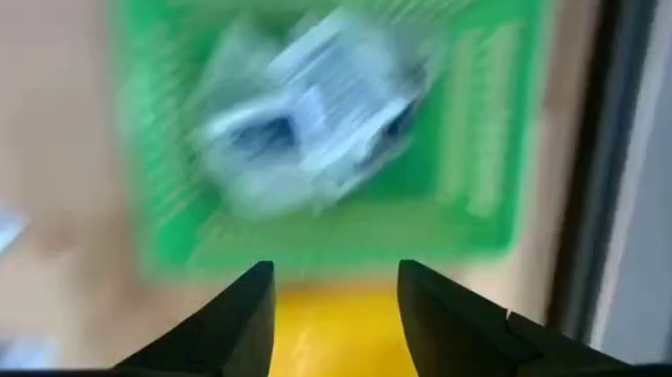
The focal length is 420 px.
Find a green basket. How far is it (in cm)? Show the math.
Position in the image: (432, 212)
Edge pixels: (122, 130), (534, 130)
Apparent span = 534 − 122 = 412 px
Real span ≈ 18.5 cm
Distance = focal length × real span / apparent span = 420 × 18.5 / 412 = 18.9 cm
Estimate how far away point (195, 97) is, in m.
0.20
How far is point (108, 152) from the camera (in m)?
0.21
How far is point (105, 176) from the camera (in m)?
0.21
